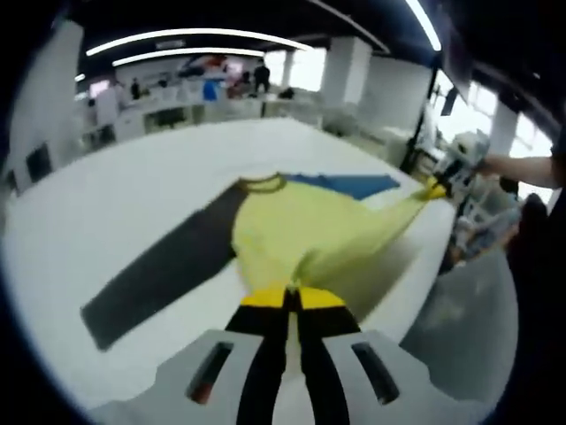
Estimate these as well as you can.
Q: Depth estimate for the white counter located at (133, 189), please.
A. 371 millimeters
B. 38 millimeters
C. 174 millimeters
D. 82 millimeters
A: A
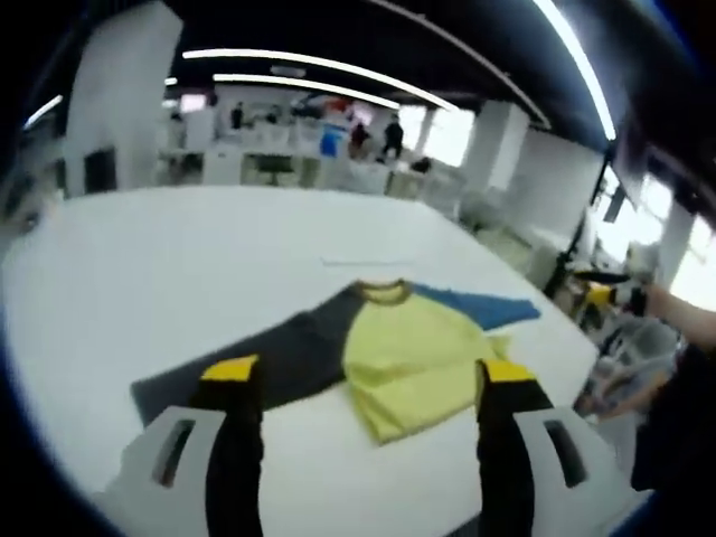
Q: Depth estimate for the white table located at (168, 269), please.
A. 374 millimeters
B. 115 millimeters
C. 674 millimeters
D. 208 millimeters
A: A
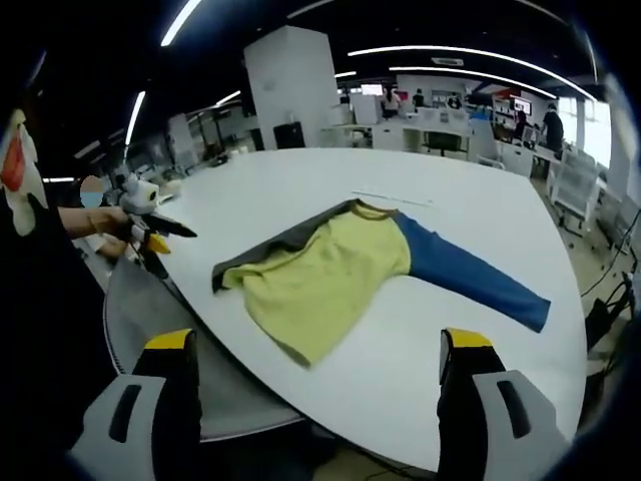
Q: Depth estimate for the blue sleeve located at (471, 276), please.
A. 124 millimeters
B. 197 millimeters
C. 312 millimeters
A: C
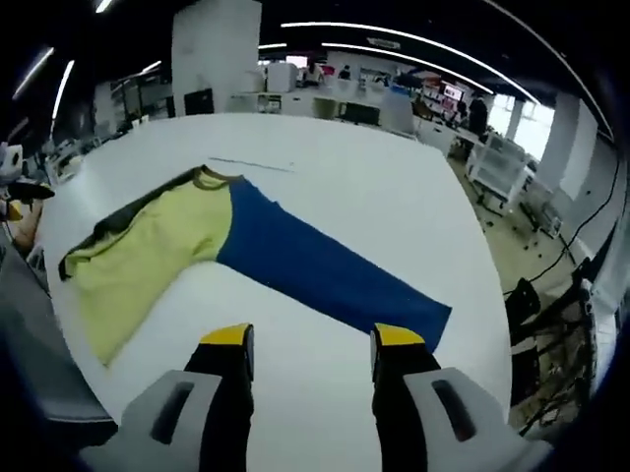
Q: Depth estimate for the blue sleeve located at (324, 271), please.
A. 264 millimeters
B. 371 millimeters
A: A
